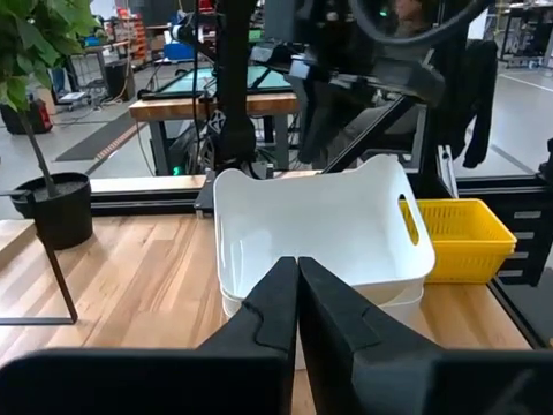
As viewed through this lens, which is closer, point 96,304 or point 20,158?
point 96,304

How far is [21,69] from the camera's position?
45.2 cm

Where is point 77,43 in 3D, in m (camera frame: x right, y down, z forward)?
(-0.283, -0.234, 0.522)

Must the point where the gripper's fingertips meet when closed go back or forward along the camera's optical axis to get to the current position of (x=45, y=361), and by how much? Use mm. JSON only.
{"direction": "back", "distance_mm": 77}

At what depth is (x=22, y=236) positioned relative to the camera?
380mm

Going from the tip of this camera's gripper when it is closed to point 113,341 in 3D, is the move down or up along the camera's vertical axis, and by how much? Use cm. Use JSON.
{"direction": "down", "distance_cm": 13.8}

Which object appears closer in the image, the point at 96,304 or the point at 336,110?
the point at 336,110

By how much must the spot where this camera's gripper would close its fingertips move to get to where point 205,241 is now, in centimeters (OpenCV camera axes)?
(-12.5, 3.6, 50.7)

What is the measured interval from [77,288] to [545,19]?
6000 mm

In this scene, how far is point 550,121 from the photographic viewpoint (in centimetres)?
351.5

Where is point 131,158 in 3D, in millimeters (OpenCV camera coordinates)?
(-1268, -429, 3237)

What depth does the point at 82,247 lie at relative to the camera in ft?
2.024

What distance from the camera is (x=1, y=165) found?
3255 mm

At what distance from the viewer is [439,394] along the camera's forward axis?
0.037 meters

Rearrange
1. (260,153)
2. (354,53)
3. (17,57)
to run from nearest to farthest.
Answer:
1. (354,53)
2. (17,57)
3. (260,153)

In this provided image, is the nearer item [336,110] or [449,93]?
[336,110]

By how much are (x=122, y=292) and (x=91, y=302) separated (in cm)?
4.1

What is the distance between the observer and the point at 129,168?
3.017m

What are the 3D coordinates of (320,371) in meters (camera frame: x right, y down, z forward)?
(0.009, 0.034, 0.077)

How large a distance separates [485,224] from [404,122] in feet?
0.726

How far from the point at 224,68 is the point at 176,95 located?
1252mm

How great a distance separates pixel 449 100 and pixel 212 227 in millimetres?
443

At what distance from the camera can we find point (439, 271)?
0.478 meters

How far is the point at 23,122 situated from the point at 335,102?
472 mm

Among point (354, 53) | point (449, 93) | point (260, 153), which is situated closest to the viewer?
point (354, 53)

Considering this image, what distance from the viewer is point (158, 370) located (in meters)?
0.034

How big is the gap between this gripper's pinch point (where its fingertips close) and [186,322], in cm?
38.4
